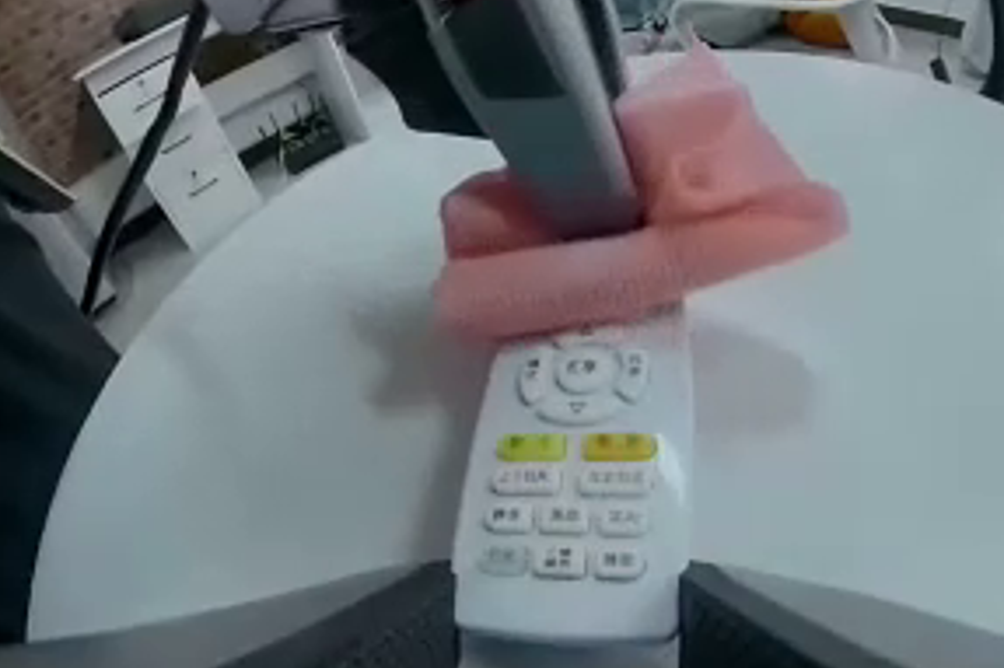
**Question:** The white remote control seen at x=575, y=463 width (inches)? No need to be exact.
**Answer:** Close to 2 in.

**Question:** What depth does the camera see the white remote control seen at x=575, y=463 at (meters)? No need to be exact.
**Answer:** Close to 0.12 m.

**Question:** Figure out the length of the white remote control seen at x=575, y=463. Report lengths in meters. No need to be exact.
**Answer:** It measures roughly 0.07 m.

